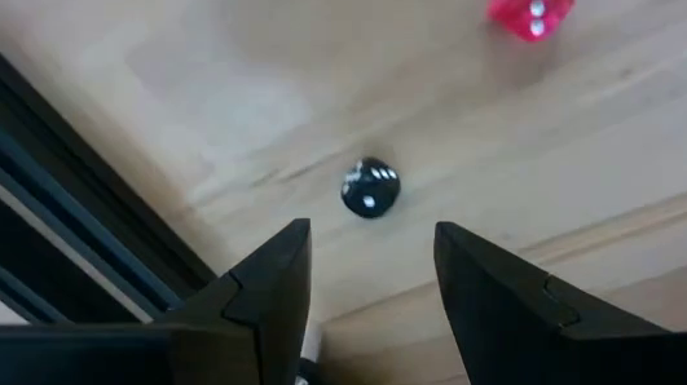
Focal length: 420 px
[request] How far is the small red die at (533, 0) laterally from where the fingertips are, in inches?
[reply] right 1.4 in
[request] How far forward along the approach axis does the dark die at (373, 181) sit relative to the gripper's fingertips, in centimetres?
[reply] approx. 2.9 cm
